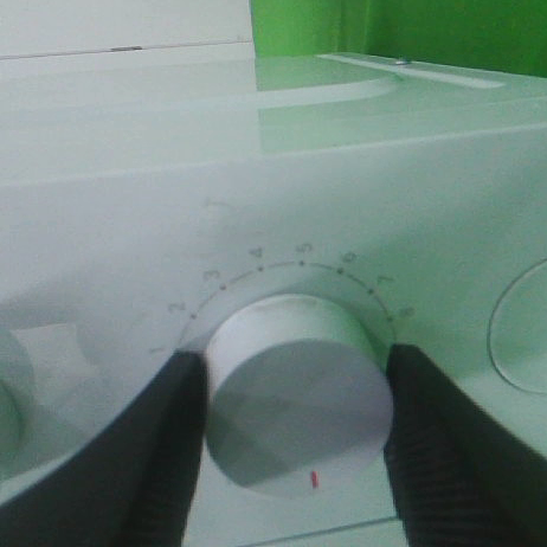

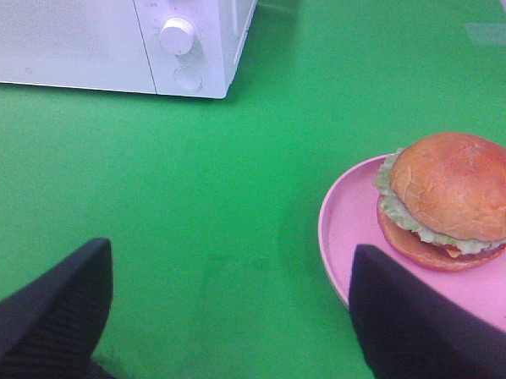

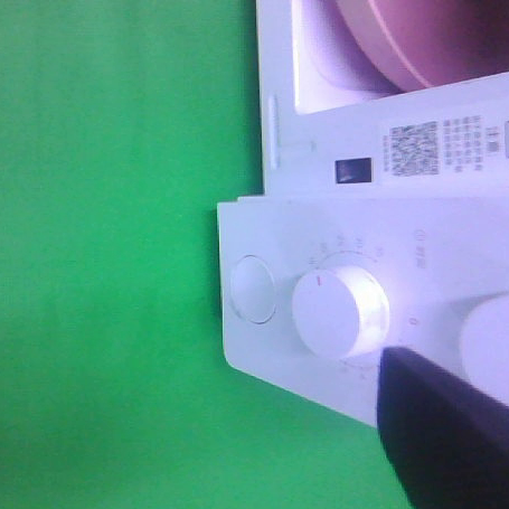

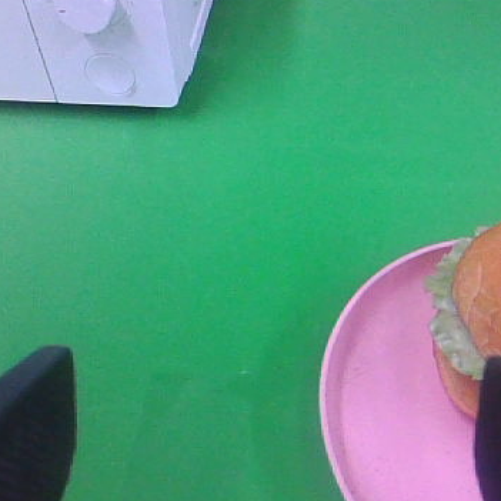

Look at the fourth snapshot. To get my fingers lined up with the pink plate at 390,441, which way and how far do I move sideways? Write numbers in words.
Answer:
Right: six centimetres.
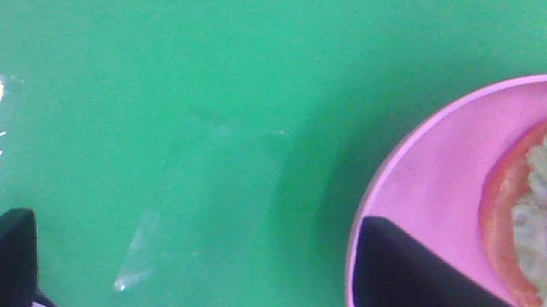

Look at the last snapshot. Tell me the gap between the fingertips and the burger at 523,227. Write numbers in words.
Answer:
Eighteen centimetres.
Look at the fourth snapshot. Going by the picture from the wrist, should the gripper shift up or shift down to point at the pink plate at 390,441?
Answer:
Down.
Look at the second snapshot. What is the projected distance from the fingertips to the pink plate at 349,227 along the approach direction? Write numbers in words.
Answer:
Twenty-four centimetres.
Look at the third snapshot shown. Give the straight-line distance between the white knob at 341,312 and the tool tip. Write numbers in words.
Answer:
Eleven centimetres.
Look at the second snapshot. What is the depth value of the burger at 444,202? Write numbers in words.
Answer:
Thirty-one centimetres.
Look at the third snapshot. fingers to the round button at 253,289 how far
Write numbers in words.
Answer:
Fifteen centimetres.
